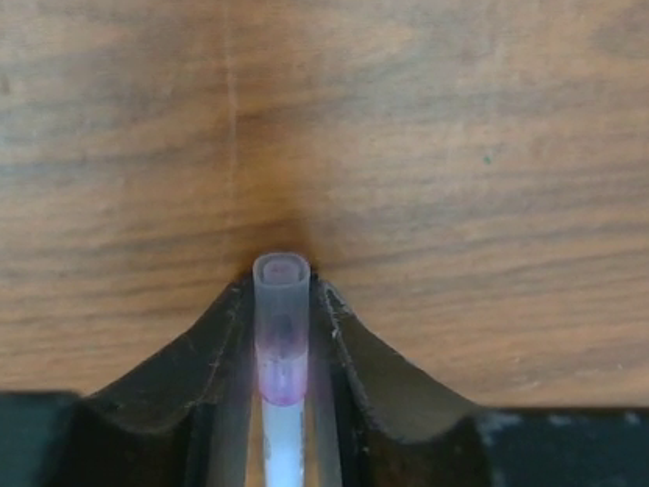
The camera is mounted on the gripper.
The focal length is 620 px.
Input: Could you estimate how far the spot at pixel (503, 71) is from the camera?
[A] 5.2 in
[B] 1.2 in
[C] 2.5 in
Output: [A] 5.2 in
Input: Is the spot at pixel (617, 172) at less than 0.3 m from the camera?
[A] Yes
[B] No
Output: [A] Yes
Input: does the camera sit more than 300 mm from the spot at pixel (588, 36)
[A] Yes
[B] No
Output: [B] No
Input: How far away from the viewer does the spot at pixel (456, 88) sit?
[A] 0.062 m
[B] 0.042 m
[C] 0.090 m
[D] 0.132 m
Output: [D] 0.132 m
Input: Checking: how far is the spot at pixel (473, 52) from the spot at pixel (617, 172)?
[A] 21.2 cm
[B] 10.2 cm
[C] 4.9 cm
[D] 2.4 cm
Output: [C] 4.9 cm
